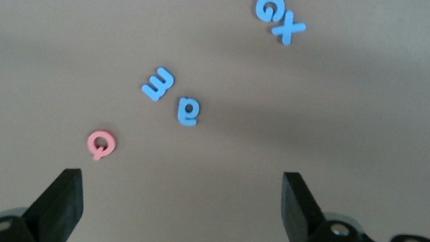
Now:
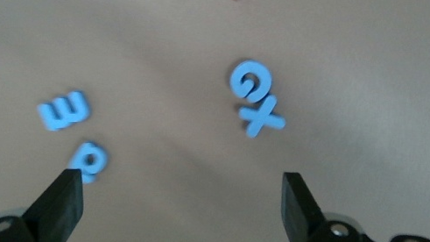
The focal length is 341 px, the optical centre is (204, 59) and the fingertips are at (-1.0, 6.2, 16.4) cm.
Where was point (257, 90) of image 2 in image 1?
[277, 11]
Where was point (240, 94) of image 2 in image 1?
[267, 19]
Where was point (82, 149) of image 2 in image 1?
[181, 104]
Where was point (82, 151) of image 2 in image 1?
[181, 105]
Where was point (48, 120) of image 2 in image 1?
[151, 94]
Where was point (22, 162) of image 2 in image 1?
[146, 131]
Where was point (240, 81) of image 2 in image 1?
[263, 11]
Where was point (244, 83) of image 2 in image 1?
[266, 11]
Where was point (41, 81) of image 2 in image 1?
[135, 72]
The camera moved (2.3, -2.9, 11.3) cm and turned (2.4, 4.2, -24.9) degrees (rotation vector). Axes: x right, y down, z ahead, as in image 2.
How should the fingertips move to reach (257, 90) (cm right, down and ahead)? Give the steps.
Match in image 1: (277, 11)
Lens distortion: small
Without the rotation = (277, 11) rotated by (-2.4, -4.2, 24.9) degrees = (262, 55)
Disparity in y = 55 - 90 = -35 px
Pixels from centre = 55 - 59 = -4 px
Depth = (focal length · move down - pixels from centre · move ahead) / disparity = (341 · (-2.9) - (-4) · 11.3) / (-35) = (-988.9 - (-45.2)) / (-35) = -943.7 / (-35) = 27.0 cm
Right of the camera = (x - centre x) · depth / focal length = (257 - 204) · 27.0 / 341 = 4.2 cm
Down from the camera = (y - centre y) · depth / focal length = (90 - 59) · 27.0 / 341 = 2.5 cm
Offset = (right, down, depth) - fingertips = (4.2, 2.5, 27.0) - (-1.0, 6.2, 16.4) = (5.2, -3.7, 10.6) cm
Would closing now pinch that exact spot? no
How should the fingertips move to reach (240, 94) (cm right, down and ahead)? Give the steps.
Match in image 1: (267, 19)
Lens distortion: small
Without the rotation = (267, 19) rotated by (-2.4, -4.2, 24.9) degrees = (250, 58)
Disparity in y = 58 - 94 = -36 px
Pixels from centre = 58 - 59 = -1 px
Depth = (focal length · move down - pixels from centre · move ahead) / disparity = (341 · (-2.9) - (-1) · 11.3) / (-36) = (-988.9 - (-11.3)) / (-36) = -977.6 / (-36) = 27.2 cm
Right of the camera = (x - centre x) · depth / focal length = (240 - 204) · 27.2 / 341 = 2.9 cm
Down from the camera = (y - centre y) · depth / focal length = (94 - 59) · 27.2 / 341 = 2.8 cm
Offset = (right, down, depth) - fingertips = (2.9, 2.8, 27.2) - (-1.0, 6.2, 16.4) = (3.9, -3.4, 10.8) cm
Would closing now pinch that exact spot? no
